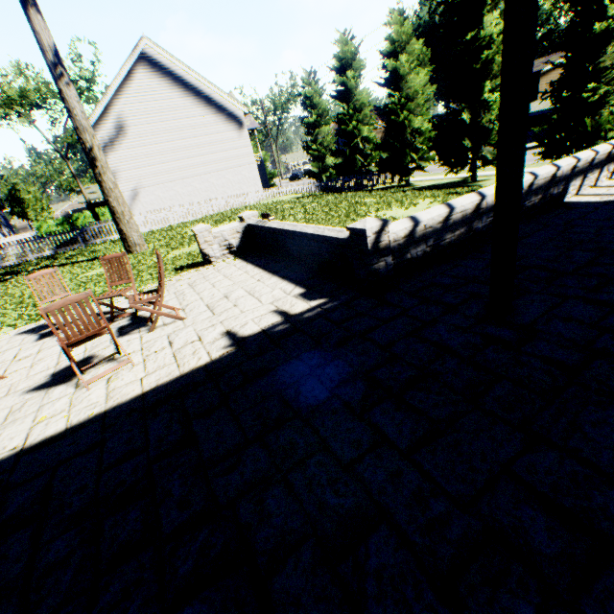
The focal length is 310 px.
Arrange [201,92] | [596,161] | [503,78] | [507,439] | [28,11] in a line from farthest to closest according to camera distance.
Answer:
[201,92] > [28,11] > [596,161] > [503,78] > [507,439]

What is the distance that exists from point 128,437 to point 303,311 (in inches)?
101

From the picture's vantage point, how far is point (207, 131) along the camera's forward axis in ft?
70.1

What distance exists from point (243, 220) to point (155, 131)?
16706 mm

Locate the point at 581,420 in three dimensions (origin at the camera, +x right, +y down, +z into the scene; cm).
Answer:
(186, 77, 208)

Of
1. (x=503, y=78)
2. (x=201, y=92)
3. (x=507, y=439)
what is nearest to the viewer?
(x=507, y=439)

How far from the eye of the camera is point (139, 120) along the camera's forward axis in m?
19.3

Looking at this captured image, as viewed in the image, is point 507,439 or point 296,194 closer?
point 507,439

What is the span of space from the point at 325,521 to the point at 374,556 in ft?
1.07

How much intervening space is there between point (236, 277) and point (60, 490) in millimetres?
4708

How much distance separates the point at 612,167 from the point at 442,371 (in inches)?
338

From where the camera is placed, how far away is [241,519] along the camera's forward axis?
1961 mm

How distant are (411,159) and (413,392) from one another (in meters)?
23.2

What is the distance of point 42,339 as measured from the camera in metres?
5.74

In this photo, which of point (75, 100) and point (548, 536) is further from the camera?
point (75, 100)

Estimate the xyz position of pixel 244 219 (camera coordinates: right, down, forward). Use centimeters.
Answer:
(-169, -236, 827)

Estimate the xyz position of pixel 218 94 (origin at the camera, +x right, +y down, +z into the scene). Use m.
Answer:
(-6.09, -14.58, 21.06)

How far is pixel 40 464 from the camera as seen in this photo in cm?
278

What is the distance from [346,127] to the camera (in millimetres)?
25672

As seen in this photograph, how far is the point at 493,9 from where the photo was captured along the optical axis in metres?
15.7

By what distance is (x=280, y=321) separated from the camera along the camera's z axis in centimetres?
433

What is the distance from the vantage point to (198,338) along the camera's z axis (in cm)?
441

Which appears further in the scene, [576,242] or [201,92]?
[201,92]
